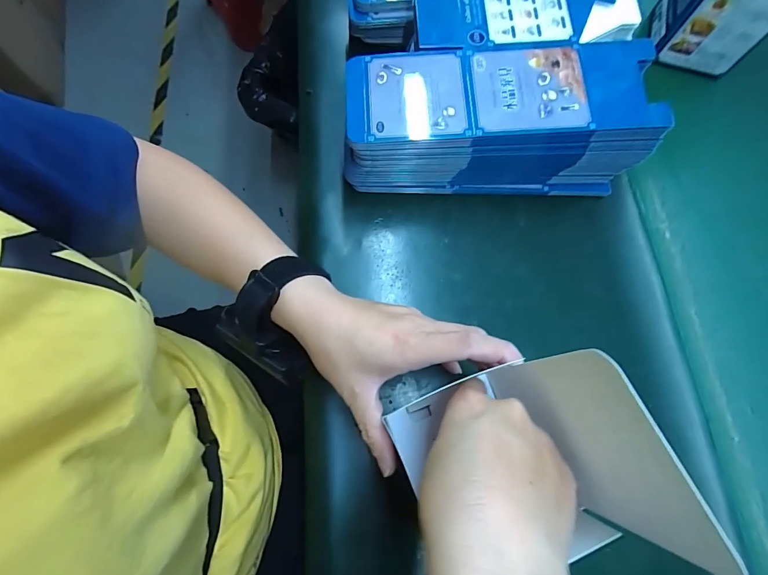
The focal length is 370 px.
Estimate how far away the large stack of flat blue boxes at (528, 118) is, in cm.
32.0
